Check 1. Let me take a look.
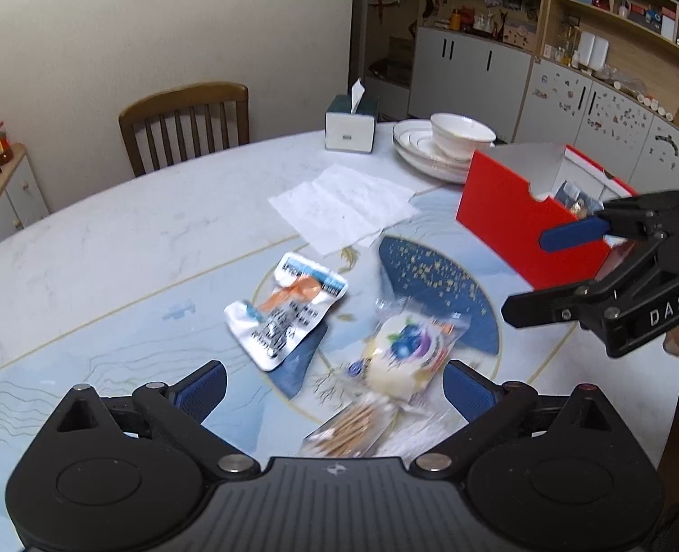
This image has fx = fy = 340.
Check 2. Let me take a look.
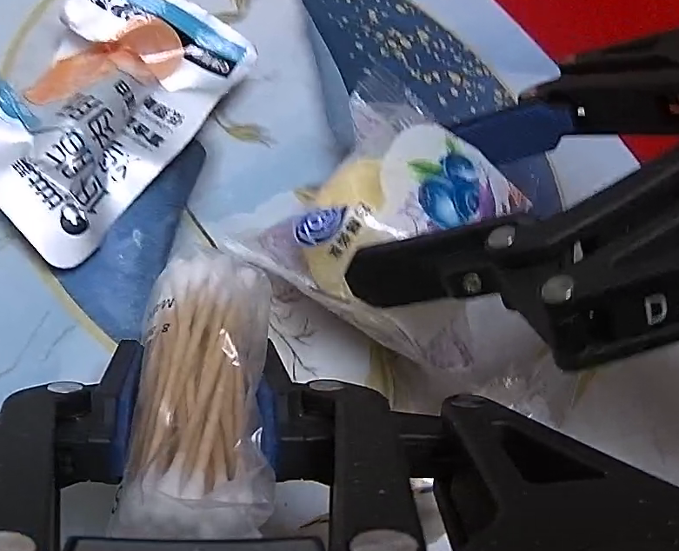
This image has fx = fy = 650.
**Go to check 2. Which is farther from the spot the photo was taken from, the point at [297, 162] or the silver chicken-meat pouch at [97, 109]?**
The point at [297, 162].

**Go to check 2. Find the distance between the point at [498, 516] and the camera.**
7.0 centimeters.

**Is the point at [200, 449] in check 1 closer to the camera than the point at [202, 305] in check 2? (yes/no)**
Yes.

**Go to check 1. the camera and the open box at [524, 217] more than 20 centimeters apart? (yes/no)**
Yes.

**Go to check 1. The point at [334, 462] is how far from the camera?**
6.0 centimeters.

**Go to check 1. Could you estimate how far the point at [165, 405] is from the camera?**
7.8 centimeters.

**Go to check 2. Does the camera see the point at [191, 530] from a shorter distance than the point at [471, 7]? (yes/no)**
Yes.

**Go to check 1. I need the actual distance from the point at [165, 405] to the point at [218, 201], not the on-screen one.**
42.4 centimeters.

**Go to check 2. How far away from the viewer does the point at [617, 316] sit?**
12.1 centimeters.

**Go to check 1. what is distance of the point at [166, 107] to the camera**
92.5 centimeters.

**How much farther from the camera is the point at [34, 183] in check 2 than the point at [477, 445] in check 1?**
11.3 centimeters.

